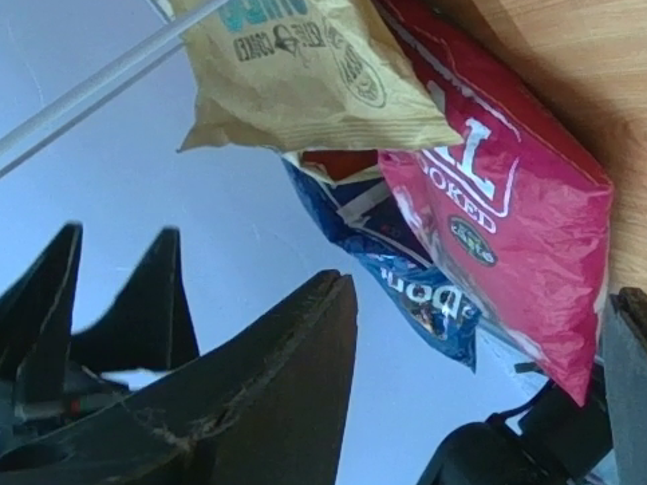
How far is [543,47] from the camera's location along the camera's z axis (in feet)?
1.08

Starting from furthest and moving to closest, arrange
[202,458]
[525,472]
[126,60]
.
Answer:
1. [525,472]
2. [126,60]
3. [202,458]

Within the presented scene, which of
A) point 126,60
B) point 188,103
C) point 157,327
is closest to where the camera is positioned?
point 126,60

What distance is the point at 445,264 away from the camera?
504mm

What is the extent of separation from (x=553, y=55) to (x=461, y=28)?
0.07m

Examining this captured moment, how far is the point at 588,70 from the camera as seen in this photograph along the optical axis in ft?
1.03

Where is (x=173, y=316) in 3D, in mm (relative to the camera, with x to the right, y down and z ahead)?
(-78, 39, 491)

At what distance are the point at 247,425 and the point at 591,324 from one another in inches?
14.75

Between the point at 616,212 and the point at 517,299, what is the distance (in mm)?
71

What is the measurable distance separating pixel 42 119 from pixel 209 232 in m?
0.61

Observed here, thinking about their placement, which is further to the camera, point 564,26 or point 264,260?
point 264,260

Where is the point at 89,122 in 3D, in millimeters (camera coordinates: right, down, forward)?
(-207, -110, 826)

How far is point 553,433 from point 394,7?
1.163 ft

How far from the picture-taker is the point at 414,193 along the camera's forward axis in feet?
1.68

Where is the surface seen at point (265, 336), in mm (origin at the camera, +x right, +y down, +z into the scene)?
(-7, 12, 114)

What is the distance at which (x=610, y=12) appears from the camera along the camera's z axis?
271 millimetres

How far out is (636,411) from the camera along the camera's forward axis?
10.2cm

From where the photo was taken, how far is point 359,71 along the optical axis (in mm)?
388

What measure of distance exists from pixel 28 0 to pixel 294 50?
458 mm

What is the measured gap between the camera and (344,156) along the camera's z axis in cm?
61.5

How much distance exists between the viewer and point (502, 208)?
372 millimetres

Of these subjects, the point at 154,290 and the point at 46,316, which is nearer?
the point at 46,316

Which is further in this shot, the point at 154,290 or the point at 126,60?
the point at 154,290
